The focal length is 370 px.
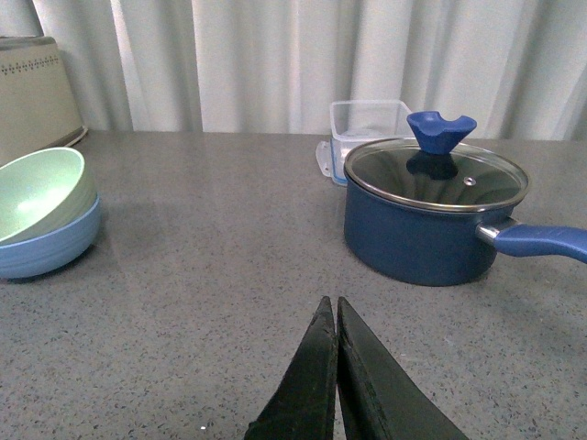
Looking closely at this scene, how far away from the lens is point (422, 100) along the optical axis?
0.718 metres

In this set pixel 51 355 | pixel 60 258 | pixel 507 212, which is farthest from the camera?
pixel 60 258

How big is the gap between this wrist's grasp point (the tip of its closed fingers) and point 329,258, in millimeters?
283

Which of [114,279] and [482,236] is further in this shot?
[114,279]

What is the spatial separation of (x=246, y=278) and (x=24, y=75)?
0.526 meters

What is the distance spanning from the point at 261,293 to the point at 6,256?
218 mm

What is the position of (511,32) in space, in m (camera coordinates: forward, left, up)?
(0.624, -0.375, 0.332)

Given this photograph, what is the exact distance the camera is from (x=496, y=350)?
27.9 cm

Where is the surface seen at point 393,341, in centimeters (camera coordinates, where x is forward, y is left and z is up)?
(28.6, -7.9, -9.2)

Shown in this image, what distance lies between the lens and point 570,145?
69.6cm

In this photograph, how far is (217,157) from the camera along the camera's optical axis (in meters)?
0.645

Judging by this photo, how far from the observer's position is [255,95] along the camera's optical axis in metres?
0.747

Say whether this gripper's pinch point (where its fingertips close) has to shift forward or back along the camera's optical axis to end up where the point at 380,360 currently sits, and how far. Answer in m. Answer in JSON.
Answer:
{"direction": "back", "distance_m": 0.026}

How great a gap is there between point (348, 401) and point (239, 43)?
72.6 centimetres

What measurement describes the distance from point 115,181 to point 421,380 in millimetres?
506

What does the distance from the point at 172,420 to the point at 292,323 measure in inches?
4.45

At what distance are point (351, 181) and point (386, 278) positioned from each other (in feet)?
0.328

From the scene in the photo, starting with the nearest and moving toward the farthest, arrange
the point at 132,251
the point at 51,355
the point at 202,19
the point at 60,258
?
the point at 51,355 → the point at 60,258 → the point at 132,251 → the point at 202,19

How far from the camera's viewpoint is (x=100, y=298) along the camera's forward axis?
0.329m

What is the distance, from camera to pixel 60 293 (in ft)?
1.095

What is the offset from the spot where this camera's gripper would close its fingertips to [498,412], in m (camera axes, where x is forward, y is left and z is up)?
(0.135, -0.125, -0.100)

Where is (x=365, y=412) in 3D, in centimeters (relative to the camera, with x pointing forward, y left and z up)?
(6.8, -1.3, -3.5)

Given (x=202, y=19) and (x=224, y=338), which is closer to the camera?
(x=224, y=338)

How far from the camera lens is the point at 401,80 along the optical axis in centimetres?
68.3

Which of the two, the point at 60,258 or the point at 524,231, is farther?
the point at 60,258

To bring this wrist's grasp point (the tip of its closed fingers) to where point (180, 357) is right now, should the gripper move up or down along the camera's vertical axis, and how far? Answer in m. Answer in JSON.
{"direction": "down", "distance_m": 0.078}

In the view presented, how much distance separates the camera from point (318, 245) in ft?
1.323
